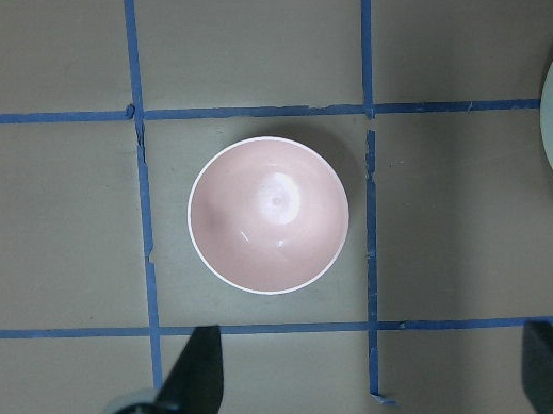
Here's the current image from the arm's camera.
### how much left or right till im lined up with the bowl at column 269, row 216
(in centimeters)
left by 7.9cm

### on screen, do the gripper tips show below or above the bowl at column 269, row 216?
below

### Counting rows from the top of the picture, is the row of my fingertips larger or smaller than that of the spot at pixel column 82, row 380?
smaller

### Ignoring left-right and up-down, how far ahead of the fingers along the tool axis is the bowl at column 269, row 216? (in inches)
14.1in

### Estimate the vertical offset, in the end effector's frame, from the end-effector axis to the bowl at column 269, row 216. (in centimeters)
down by 4.2cm

